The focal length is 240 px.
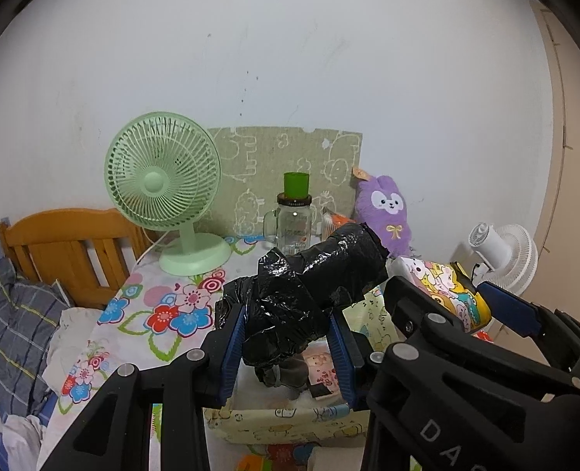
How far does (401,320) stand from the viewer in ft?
0.273

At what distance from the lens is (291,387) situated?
0.226 meters

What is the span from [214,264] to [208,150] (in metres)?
0.242

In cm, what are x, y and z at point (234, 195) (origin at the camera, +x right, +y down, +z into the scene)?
(-13.9, -10.1, 58.6)

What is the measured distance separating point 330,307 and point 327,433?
0.536ft

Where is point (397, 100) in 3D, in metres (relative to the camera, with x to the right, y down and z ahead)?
(0.282, -0.361, 0.511)

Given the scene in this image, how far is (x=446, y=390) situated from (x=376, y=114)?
629 millimetres

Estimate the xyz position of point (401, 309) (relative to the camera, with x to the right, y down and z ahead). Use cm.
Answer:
(4.5, 2.9, 8.5)

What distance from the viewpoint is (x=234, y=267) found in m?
0.489

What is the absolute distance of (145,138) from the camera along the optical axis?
301 mm

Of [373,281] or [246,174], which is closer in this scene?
[373,281]

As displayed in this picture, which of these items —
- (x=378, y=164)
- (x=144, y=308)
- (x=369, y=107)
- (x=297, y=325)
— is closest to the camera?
(x=297, y=325)

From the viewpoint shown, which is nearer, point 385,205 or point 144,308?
point 144,308

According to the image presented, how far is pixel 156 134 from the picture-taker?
30.3 cm

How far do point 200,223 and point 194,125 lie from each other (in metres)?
0.332

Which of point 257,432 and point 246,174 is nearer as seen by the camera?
point 257,432

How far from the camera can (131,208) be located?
0.347m

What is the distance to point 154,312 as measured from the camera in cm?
34.7

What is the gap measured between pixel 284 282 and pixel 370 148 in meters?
0.567

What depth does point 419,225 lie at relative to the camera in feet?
2.208

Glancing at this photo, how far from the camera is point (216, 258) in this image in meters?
0.493

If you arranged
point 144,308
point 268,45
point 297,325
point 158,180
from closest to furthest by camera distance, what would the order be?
point 297,325 → point 158,180 → point 144,308 → point 268,45

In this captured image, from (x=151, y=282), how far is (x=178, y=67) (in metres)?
0.506
